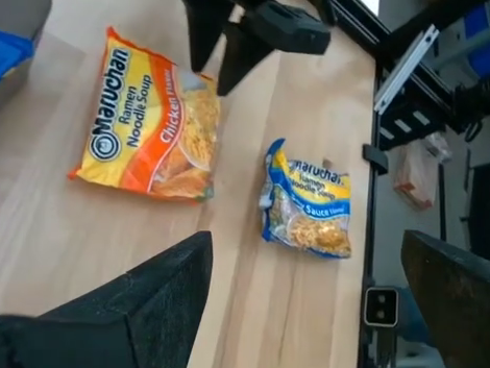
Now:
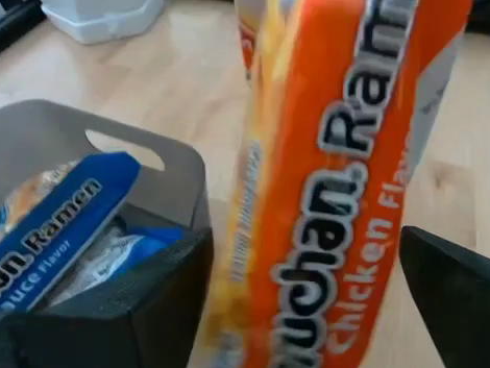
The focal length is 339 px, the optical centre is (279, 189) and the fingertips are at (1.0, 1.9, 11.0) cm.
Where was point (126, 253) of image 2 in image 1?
out of view
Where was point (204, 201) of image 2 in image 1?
[41, 30]
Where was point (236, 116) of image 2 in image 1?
out of view
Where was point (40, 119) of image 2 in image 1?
out of view
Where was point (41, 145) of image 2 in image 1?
out of view
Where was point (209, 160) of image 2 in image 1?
out of view
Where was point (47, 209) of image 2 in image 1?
out of view
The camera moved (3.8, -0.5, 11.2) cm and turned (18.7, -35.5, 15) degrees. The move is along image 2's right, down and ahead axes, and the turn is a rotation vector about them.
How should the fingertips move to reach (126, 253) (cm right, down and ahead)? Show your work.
In image 1: out of view, so can't triangulate
Depth ≈ 14.5 cm
Right of the camera = (x - centre x) × depth / focal length = (126 - 279) × 14.5 / 339 = -6.5 cm
Down from the camera = (y - centre y) × depth / focal length = (253 - 189) × 14.5 / 339 = 2.7 cm
From the fingertips = (right, down, depth) - fingertips = (-6.5, 2.7, 14.5) - (1.0, 1.9, 11.0) = (-7.5, 0.8, 3.5) cm
Would closing now pinch that exact spot? no
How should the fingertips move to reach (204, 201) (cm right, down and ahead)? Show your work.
In image 1: (41, 30)
Lens distortion: small
Corrected for the turn = (41, 30) rotated by (-18.7, 35.5, -15) degrees = (276, 195)
Disparity in x = 276 - 204 = 72 px
Pixels from centre = 276 - 279 = -3 px
Depth = (focal length × move right - pixels from centre × move ahead) / disparity = (339 × 3.8 - (-3) × 11.2) / 72 = (1288.2 - (-33.6)) / 72 = 1321.8 / 72 = 18.4 cm
Right of the camera = (x - centre x) × depth / focal length = (204 - 279) × 18.4 / 339 = -4.1 cm
Down from the camera = (y - centre y) × depth / focal length = (201 - 189) × 18.4 / 339 = 0.7 cm
From the fingertips = (right, down, depth) - fingertips = (-4.1, 0.7, 18.4) - (1.0, 1.9, 11.0) = (-5.1, -1.2, 7.4) cm
Would closing now pinch that exact spot? no
